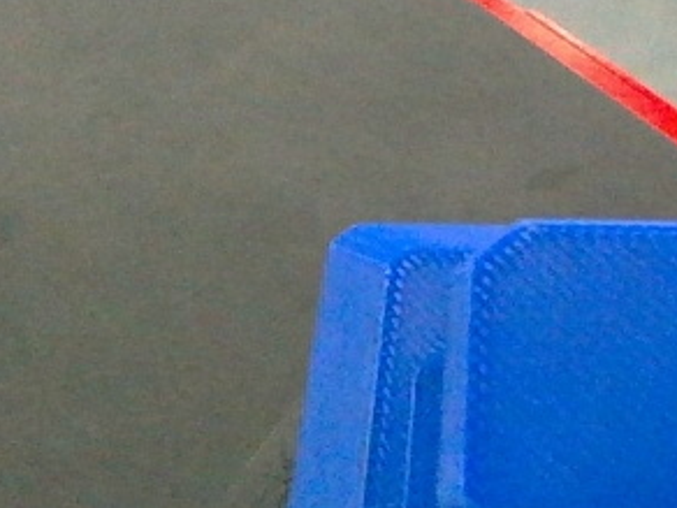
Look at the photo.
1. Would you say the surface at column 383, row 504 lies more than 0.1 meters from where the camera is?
No.
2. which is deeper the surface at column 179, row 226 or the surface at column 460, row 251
The surface at column 179, row 226.
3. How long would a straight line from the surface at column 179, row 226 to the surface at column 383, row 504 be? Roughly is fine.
0.46 meters.
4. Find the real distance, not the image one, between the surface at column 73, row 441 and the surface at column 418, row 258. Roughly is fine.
0.37 meters.
